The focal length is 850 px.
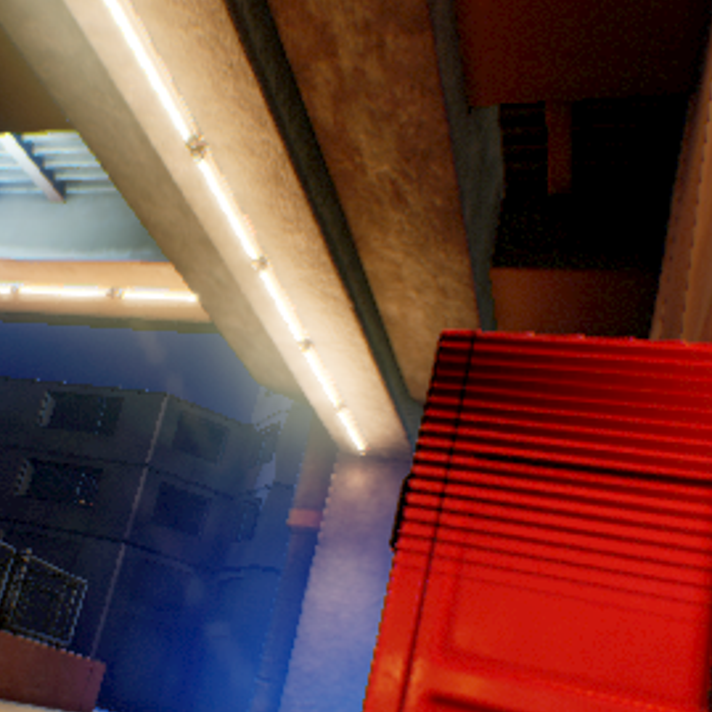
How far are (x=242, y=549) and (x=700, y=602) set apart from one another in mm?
28384

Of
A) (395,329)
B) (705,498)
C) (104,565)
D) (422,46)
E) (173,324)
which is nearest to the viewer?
(705,498)

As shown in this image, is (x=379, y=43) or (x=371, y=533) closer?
(x=379, y=43)

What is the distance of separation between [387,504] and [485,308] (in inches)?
190

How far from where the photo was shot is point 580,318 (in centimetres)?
1408

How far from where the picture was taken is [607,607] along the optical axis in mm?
2421

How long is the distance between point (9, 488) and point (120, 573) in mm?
6375

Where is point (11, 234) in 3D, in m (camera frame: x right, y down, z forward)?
(-6.67, -2.33, 15.81)

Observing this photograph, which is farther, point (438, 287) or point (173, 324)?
point (173, 324)

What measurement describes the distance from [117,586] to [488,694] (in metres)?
29.0

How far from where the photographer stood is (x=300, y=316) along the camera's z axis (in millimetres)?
12318

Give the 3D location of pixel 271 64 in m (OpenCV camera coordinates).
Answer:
(-0.89, -2.70, 8.50)

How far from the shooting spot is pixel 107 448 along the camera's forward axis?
31.5 m

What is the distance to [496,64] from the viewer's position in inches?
384

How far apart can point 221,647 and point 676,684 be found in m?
28.3

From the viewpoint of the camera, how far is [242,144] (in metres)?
9.08

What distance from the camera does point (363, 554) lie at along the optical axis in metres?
16.1

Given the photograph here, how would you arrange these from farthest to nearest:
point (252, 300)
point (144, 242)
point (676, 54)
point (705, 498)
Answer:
1. point (144, 242)
2. point (252, 300)
3. point (676, 54)
4. point (705, 498)

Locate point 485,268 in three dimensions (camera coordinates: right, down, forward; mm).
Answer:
(1687, -1133, 12974)

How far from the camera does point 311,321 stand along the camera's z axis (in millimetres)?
12402

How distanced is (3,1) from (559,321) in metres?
9.23

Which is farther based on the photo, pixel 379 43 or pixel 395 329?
pixel 395 329

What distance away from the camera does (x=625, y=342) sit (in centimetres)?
277
